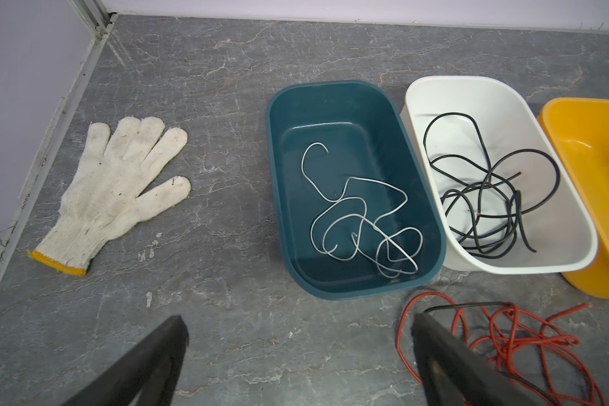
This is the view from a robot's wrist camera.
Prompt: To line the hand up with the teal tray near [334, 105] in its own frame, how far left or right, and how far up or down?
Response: 6.1 centimeters right / 5.4 centimeters up

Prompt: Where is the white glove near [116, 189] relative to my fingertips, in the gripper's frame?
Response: 22.4 centimeters left / 3.2 centimeters down / 20.6 centimeters forward

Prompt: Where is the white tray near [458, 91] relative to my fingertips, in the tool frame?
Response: 23.8 centimeters right / 7.1 centimeters up / 29.3 centimeters forward

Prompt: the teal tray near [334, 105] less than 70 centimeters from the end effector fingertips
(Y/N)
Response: Y

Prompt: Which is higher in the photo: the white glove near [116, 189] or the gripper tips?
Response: the white glove near [116, 189]

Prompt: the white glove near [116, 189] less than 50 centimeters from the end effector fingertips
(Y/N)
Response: Y

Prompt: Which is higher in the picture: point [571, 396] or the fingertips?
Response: the fingertips

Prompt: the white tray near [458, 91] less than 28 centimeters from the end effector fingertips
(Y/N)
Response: N

